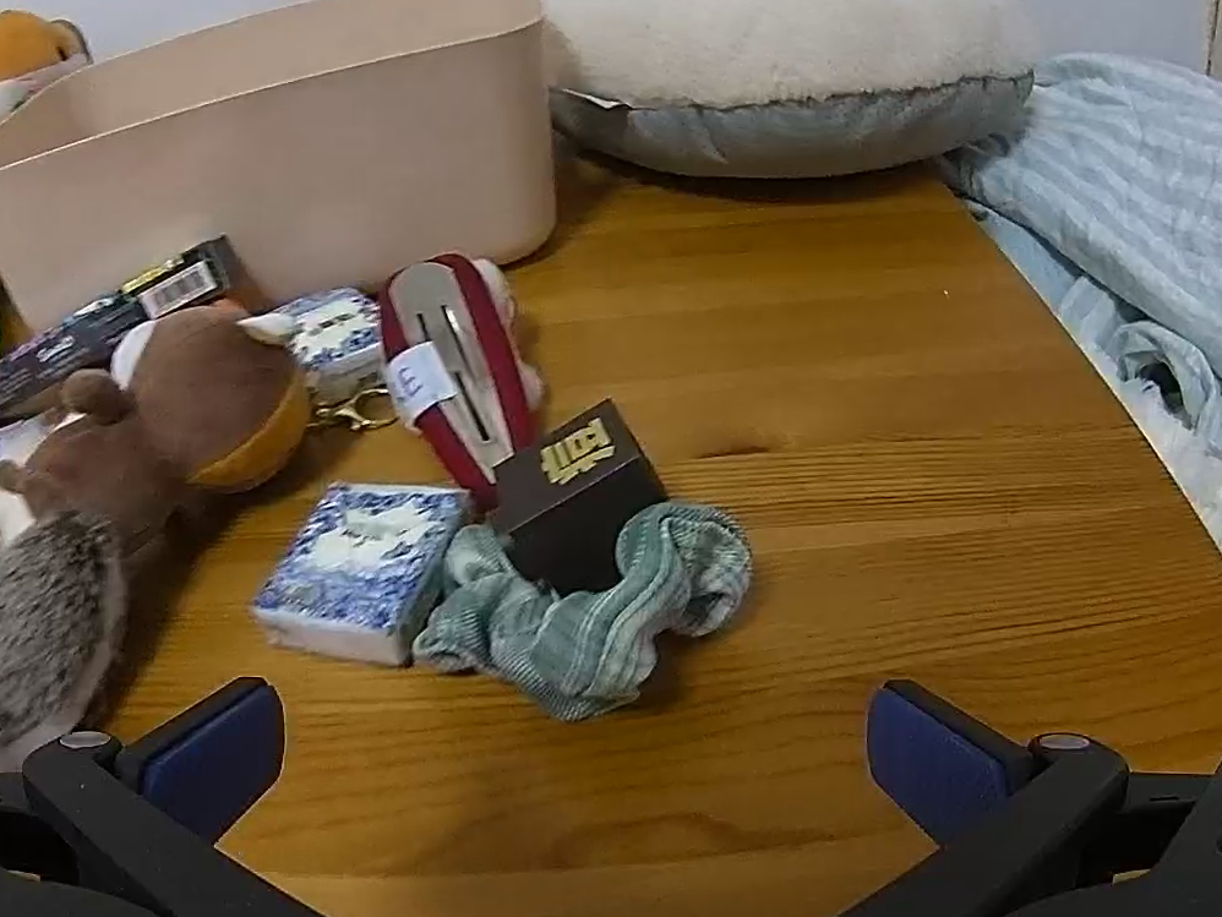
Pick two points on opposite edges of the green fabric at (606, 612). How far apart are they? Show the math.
Physical size ≈ 8.9 cm
Endpoints: (418, 635), (743, 597)
Size in the image = sqrt((743 - 418)^2 + (635 - 597)^2) = 327 px
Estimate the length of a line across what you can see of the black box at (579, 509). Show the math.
Physical size ≈ 4.3 cm
Endpoints: (508, 551), (651, 468)
Size in the image = sqrt((651 - 508)^2 + (551 - 468)^2) = 165 px
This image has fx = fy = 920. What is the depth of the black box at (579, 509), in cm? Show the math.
Depth = focal length * physical size / size in the image = 920 * 4.3 / 165 = 24.0 cm
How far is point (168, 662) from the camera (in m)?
0.27
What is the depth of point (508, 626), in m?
0.24
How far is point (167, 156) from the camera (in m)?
0.34
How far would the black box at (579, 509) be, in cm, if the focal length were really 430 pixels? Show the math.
Depth = focal length * physical size / size in the image = 430 * 4.3 / 165 = 11.2 cm
